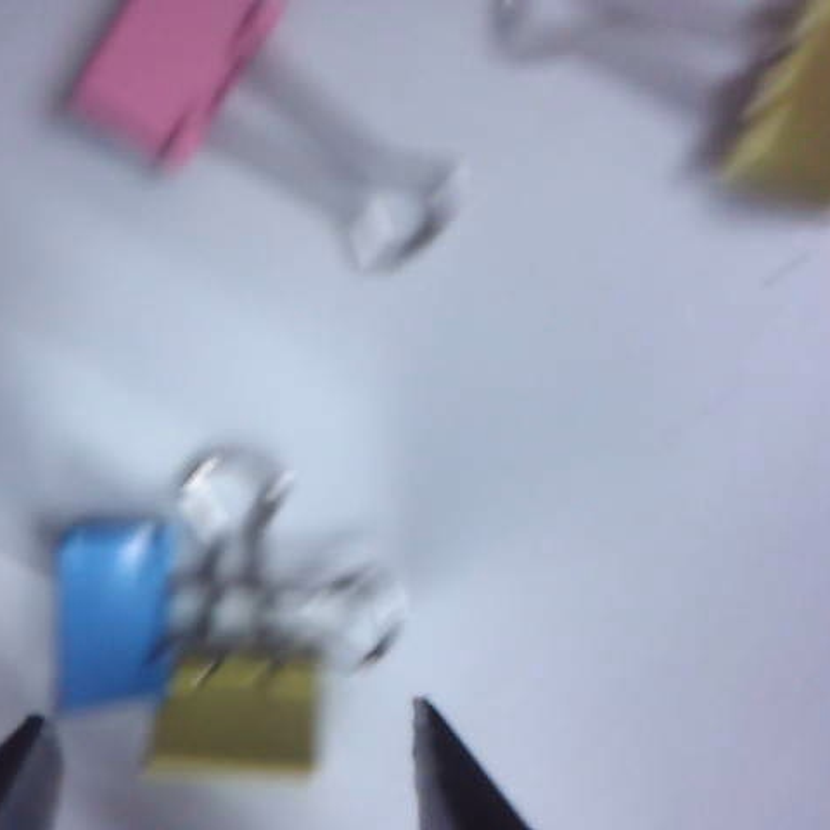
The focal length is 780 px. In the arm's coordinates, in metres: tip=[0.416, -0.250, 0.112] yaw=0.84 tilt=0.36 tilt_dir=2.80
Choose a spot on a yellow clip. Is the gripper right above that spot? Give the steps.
Yellow clip: at (237, 713)
Going straight down, the gripper lands at: (271, 637)
Error right in the image ~ -0.003 m
Error up in the image ~ -0.010 m
Image right, in the arm's axes = (cos(yaw), sin(yaw)) = (cos(0.84), sin(0.84)) = (0.667, 0.745)
Image up, in the arm's axes = (-sin(yaw), cos(yaw)) = (-0.745, 0.667)
Move = error right * image right + error up * image up = -0.003 * (0.667, 0.745) + (-0.010) * (-0.745, 0.667) = (0.005, -0.009) m
Goal = tip + move = (0.416, -0.250) + (0.005, -0.009) = (0.421, -0.259) m
Distance to move = sqrt(0.005**2 + (-0.009)**2) = 0.010 m
Lined up (within 0.02 m)? 0.010 < 0.02, so yes
